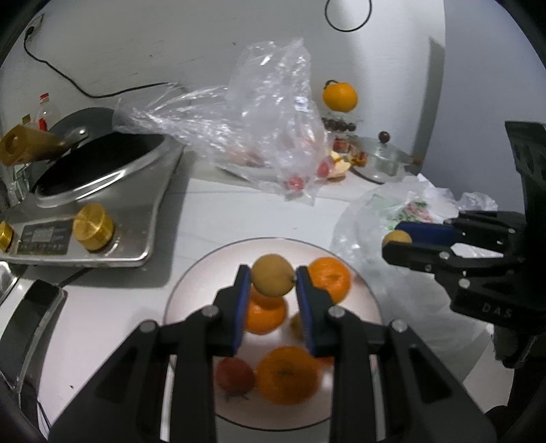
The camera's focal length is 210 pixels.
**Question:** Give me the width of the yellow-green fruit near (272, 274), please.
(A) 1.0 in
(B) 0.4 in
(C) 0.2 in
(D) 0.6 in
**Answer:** A

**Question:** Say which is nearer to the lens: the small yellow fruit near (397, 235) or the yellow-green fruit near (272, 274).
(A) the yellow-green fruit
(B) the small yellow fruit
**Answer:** A

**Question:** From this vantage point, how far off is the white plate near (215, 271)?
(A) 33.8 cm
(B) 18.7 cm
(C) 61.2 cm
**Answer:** B

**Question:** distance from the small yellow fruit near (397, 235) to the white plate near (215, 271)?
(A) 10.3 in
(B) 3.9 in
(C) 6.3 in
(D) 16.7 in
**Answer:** C

